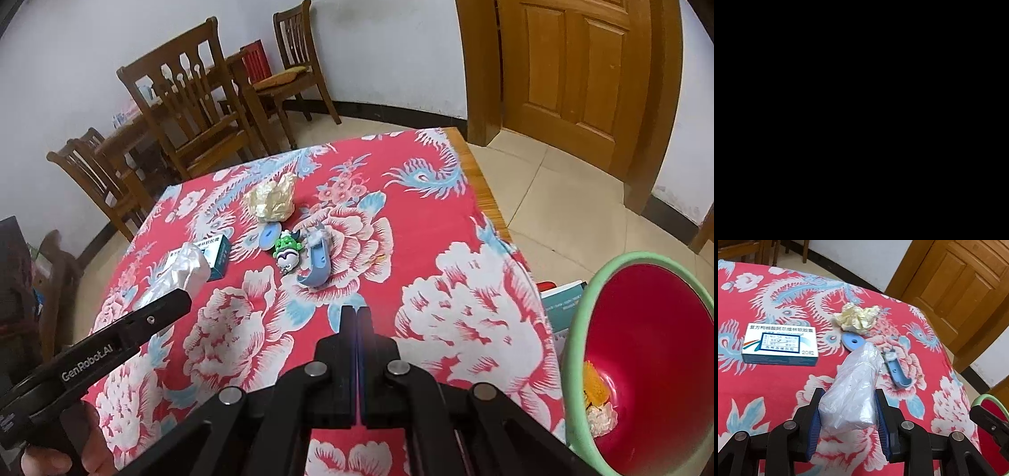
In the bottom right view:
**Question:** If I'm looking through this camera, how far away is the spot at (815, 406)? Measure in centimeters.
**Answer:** around 9.4 centimeters

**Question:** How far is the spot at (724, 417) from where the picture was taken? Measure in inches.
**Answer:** around 4.6 inches

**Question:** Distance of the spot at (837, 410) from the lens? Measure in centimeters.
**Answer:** around 9.7 centimeters

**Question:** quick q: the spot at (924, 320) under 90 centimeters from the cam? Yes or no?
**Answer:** yes

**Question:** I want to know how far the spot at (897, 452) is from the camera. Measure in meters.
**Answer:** around 0.067 meters

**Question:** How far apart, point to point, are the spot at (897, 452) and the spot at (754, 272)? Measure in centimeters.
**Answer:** around 37.9 centimeters

